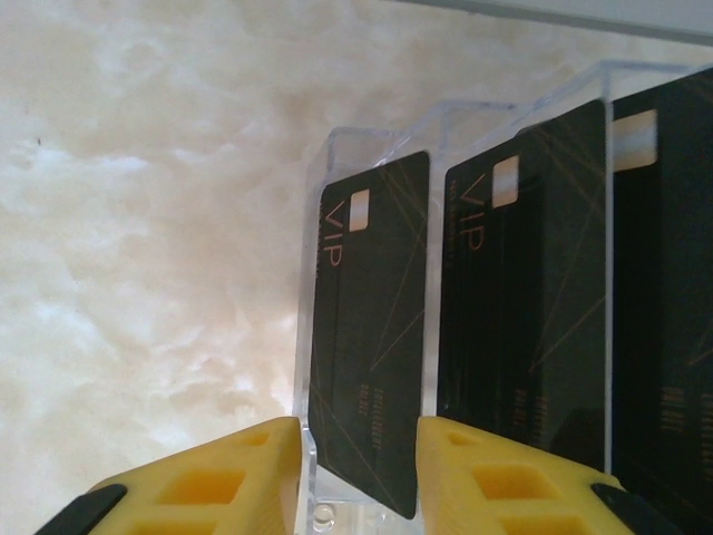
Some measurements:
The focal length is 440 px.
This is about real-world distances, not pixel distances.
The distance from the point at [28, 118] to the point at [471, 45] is 15.3 centimetres.
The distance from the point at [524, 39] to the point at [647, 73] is 5.2 centimetres.
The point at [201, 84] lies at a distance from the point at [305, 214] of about 5.6 centimetres.
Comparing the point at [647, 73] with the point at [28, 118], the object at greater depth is the point at [647, 73].
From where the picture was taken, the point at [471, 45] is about 16.0 centimetres away.
